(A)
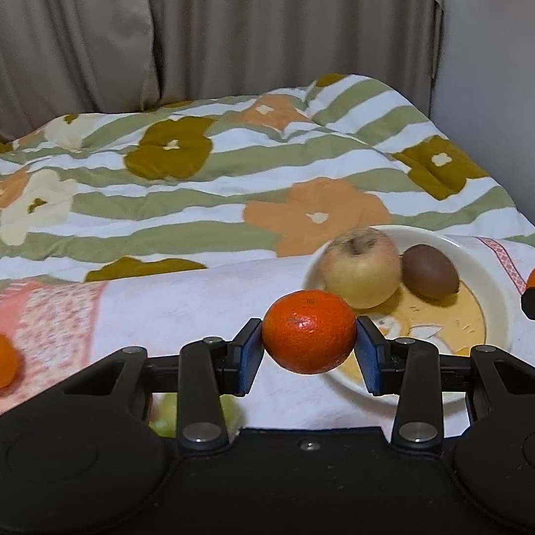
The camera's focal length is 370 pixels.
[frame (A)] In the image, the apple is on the right.
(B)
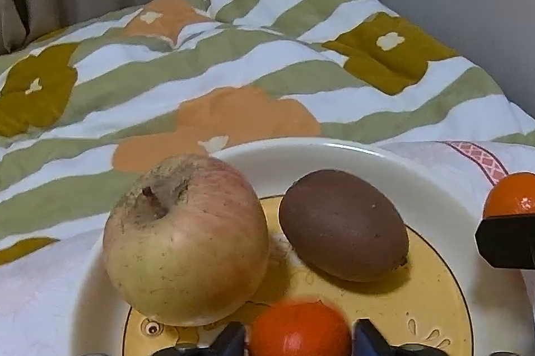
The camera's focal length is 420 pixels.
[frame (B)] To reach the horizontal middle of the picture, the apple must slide right.
